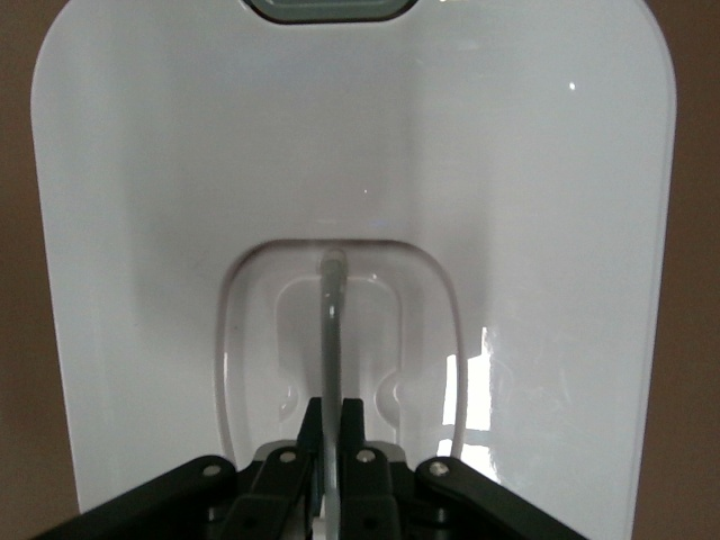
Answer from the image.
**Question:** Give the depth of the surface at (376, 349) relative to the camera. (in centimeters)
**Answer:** Approx. 16.4 cm

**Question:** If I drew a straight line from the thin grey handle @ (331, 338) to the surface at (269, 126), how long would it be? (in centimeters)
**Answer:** Approx. 7.7 cm

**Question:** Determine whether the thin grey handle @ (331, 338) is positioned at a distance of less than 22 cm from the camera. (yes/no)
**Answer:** Yes

